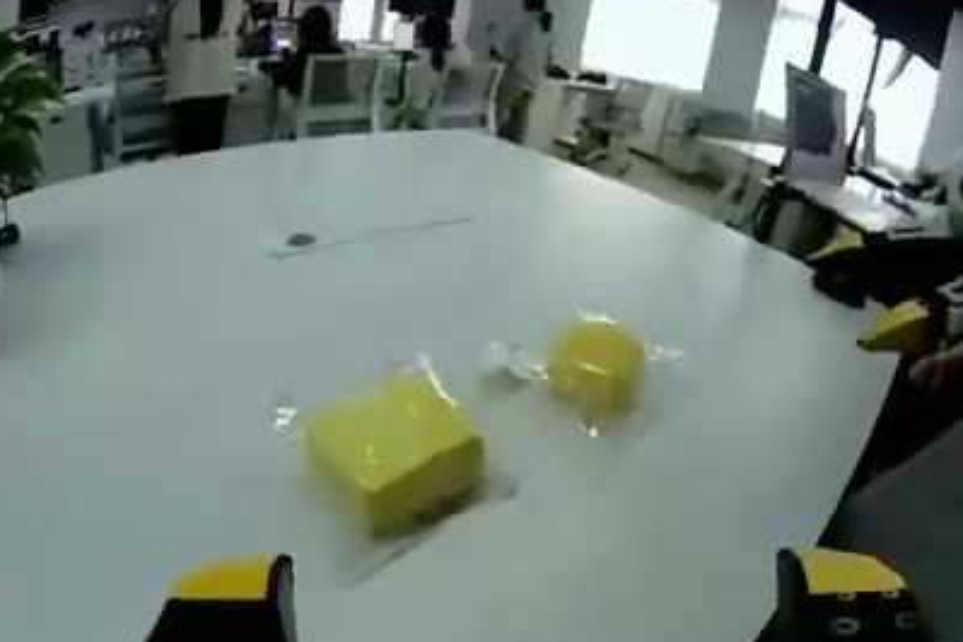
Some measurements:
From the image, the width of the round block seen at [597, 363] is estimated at 7.9 cm.
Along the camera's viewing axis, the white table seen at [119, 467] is 24.2 cm out.
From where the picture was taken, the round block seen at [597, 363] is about 38.0 cm away.
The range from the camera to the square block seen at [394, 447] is 27.0 cm.
